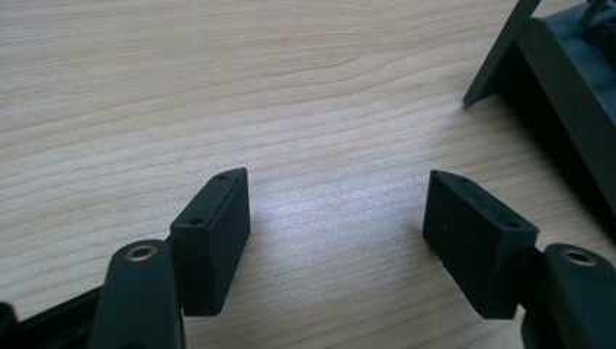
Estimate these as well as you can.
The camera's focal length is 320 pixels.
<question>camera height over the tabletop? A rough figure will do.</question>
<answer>It's 105 millimetres up.</answer>
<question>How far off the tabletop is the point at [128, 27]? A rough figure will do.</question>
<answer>Its height is 0 millimetres.</answer>
